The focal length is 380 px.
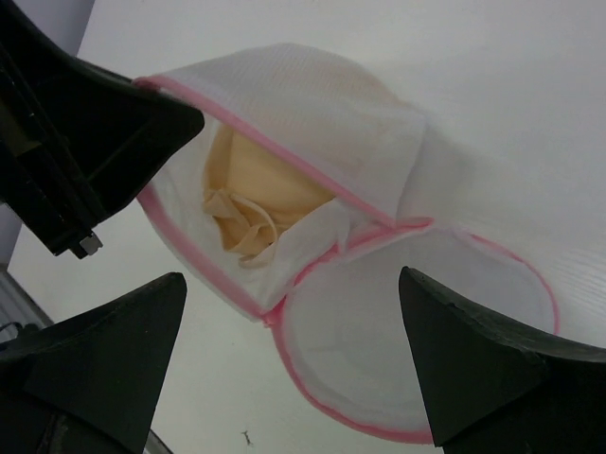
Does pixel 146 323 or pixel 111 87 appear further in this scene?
pixel 111 87

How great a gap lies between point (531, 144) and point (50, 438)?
0.296m

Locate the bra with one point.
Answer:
(248, 193)

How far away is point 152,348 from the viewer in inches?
4.58

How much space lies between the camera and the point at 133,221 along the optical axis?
48.6 cm

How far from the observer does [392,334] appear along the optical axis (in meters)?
0.288

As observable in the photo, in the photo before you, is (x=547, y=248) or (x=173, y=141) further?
(x=547, y=248)

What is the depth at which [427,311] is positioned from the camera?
0.117 m

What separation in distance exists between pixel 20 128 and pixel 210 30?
0.413 m

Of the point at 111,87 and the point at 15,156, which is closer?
the point at 15,156

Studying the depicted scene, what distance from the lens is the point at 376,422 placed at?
28.4 cm

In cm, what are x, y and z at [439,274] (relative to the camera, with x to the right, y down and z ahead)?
(10.0, 3.3, 27.6)

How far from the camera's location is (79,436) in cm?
7.9

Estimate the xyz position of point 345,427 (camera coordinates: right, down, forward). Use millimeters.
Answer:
(32, 158, 296)

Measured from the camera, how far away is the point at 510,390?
6.9 cm

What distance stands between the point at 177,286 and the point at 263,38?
1.188 feet

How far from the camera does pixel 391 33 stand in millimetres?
331

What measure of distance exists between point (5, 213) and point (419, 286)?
77.8cm
